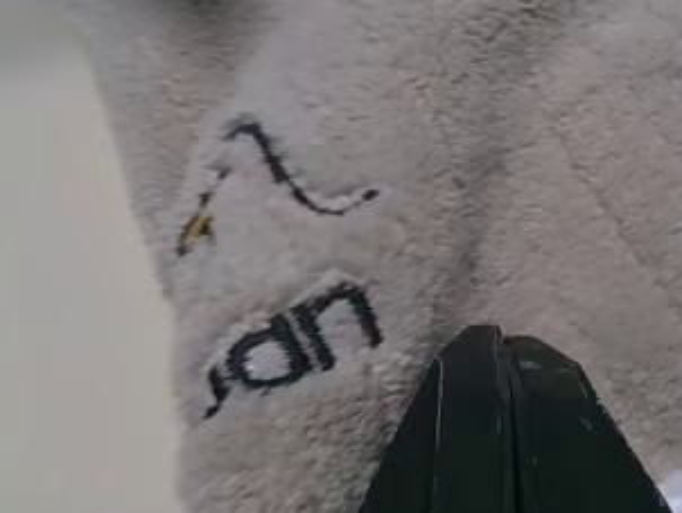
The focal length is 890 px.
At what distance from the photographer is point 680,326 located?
0.441 feet

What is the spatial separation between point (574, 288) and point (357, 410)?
0.134 ft

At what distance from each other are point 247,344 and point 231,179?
0.095 ft

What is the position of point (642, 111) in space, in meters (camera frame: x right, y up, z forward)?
(0.052, 0.025, 0.151)

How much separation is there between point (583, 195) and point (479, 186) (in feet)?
0.06

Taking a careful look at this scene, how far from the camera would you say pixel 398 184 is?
0.457 ft

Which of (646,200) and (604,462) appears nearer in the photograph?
(604,462)

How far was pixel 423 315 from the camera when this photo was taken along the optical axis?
0.432 ft

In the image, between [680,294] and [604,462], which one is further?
[680,294]

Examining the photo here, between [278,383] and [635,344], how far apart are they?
5.5cm

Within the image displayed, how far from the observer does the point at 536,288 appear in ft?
0.46

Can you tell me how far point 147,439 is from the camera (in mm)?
160

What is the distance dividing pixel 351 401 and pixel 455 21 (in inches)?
2.75

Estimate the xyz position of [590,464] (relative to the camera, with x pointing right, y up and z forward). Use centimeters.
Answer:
(2.6, -2.1, 8.9)

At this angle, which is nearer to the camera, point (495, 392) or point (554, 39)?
point (495, 392)

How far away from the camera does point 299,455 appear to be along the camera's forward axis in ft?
0.40

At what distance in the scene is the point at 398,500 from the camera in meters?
0.09

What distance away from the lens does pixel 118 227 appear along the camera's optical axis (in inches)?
7.31

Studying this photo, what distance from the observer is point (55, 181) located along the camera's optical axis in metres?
0.19

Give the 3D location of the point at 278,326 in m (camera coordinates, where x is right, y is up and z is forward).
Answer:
(-0.009, -0.010, 0.129)
